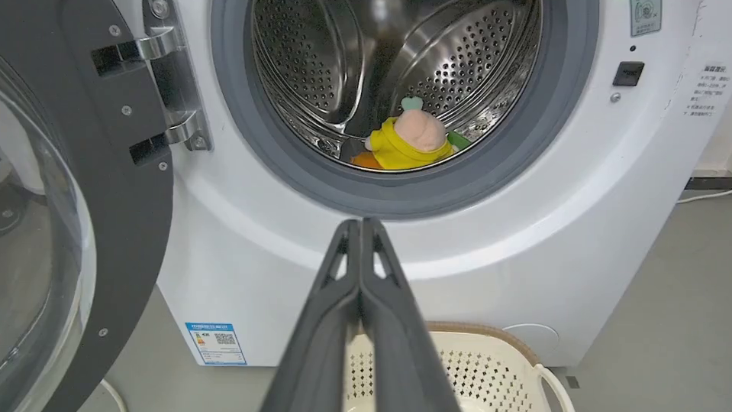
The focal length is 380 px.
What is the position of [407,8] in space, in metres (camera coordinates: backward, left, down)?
(-0.650, -0.072, -0.345)

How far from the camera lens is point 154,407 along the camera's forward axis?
57.3 cm

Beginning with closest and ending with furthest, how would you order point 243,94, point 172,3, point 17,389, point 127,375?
point 17,389
point 172,3
point 243,94
point 127,375

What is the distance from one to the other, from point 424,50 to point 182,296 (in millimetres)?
575

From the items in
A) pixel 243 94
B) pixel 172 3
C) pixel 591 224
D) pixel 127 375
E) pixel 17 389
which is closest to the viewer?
pixel 17 389

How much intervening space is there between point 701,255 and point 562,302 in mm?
595

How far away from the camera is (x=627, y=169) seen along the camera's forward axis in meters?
0.369

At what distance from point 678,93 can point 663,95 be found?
0.46 inches

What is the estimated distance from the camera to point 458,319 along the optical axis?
510 millimetres

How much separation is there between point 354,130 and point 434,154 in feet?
1.001

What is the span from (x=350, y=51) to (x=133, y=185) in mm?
497

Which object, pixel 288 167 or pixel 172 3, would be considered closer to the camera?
pixel 172 3

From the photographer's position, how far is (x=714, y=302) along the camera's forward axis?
0.714 metres

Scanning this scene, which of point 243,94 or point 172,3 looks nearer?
point 172,3

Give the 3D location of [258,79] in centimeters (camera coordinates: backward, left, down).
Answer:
(-37.1, 10.8, -12.5)

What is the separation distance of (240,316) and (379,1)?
0.561 m

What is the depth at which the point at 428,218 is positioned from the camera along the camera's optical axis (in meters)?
0.438

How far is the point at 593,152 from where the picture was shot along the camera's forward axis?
381 mm

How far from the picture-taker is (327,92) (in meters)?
0.748

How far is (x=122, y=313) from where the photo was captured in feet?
1.105

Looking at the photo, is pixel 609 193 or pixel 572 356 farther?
pixel 572 356

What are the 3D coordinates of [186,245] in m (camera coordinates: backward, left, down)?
(-0.441, 0.214, 0.048)

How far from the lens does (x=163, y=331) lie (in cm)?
67.7
